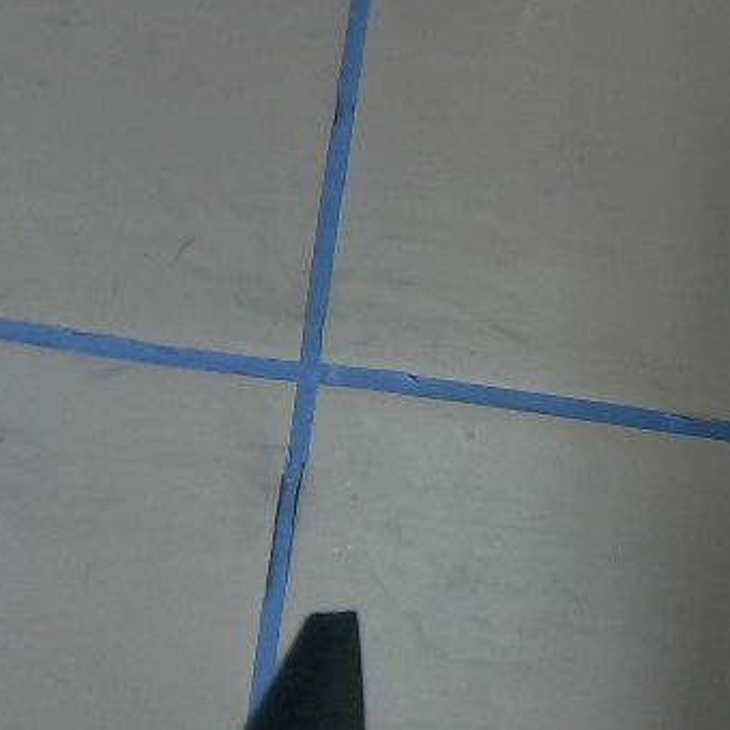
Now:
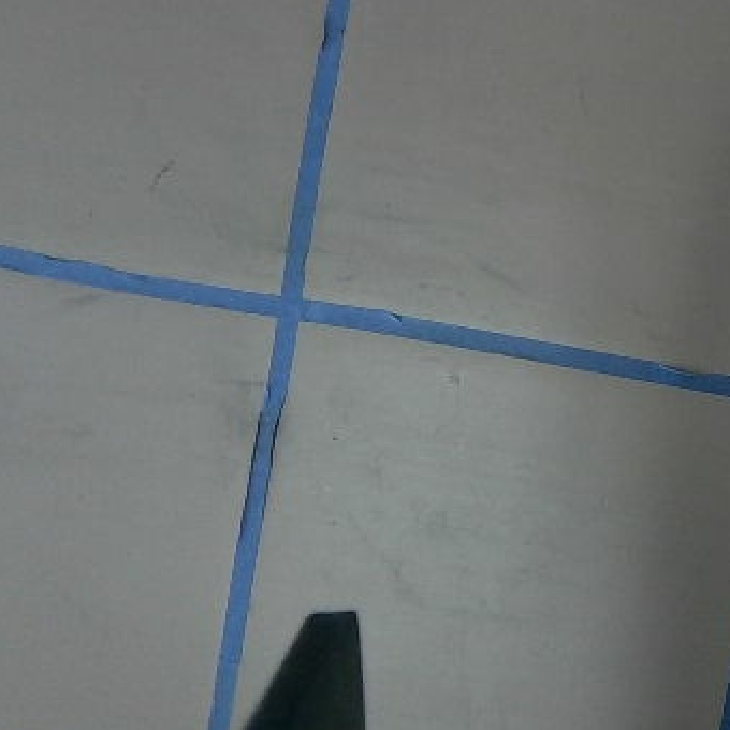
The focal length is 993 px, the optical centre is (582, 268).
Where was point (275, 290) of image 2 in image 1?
[295, 356]
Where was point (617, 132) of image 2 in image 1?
[616, 192]
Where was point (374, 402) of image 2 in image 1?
[392, 460]
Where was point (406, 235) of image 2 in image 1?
[419, 298]
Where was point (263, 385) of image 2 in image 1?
[284, 448]
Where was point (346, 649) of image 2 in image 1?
on the gripper
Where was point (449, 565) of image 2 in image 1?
[470, 618]
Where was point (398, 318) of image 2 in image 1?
[413, 378]
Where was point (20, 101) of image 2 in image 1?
[47, 185]
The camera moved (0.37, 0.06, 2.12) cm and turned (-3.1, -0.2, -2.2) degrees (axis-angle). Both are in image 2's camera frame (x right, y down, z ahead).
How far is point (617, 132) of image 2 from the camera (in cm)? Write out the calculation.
Match in image 1: (616, 192)
Lens distortion: small
Corrected for the turn = (616, 192) rotated by (3.1, 0.2, 2.2) degrees = (624, 139)
Shift in x = 624 - 617 = 7 px, too small to triangulate
Depth by eye ≈ 45.7 cm
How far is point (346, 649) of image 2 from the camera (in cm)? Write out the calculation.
Match in image 1: it moves with the camera, so can't triangulate
Depth by eye ≈ 13.7 cm
